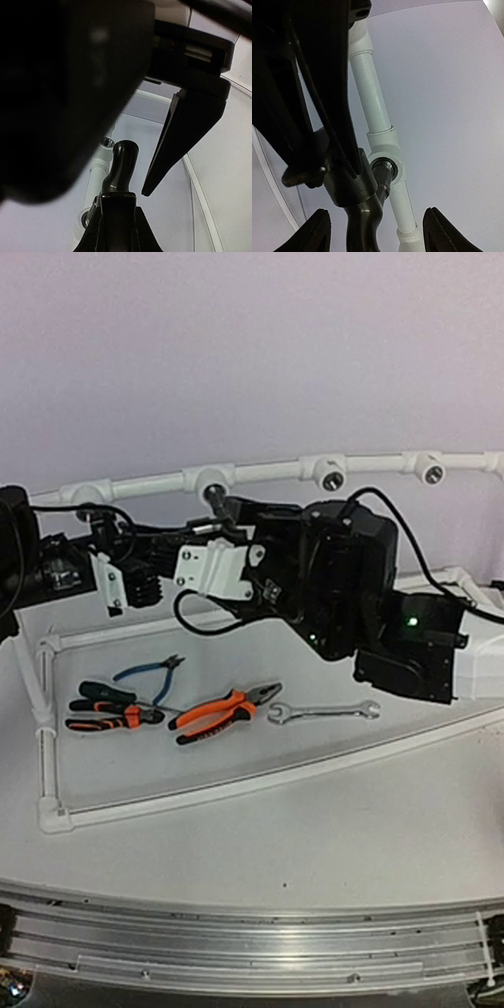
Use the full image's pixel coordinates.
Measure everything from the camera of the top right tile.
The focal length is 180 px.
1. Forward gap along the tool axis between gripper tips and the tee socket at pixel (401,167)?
8.4 centimetres from the fingertips.
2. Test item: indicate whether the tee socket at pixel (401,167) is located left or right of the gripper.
For the tee socket at pixel (401,167), it's right.
